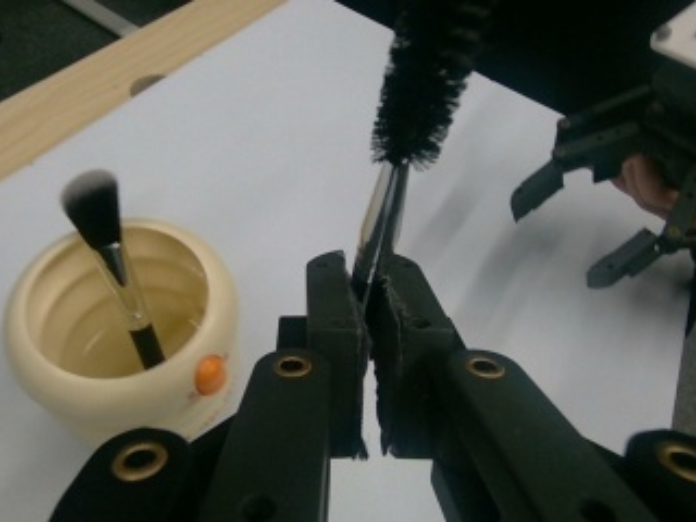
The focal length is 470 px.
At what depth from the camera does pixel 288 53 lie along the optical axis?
496 millimetres

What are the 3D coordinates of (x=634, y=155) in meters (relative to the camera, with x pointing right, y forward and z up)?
(0.178, 0.305, 0.066)

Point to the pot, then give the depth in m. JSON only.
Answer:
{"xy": [31, 294], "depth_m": 0.200}

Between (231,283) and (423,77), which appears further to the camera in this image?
(231,283)

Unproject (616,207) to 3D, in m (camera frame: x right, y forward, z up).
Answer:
(0.257, 0.469, 0.051)

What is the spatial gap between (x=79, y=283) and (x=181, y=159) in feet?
0.564

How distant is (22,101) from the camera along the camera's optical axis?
0.412m

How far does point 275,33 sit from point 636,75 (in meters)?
0.404

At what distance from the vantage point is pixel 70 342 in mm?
252

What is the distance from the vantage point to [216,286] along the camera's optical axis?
21.9 centimetres

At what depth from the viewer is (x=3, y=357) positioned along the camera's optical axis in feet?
0.890

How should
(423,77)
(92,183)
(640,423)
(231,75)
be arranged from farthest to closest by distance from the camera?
(231,75) → (640,423) → (92,183) → (423,77)

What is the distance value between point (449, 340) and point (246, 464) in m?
0.042

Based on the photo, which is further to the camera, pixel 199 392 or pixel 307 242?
pixel 307 242

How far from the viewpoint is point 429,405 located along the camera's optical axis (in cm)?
8.2

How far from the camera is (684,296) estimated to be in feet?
1.389

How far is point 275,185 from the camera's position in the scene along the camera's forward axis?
39.2cm

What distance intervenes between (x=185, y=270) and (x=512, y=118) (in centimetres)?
40.3
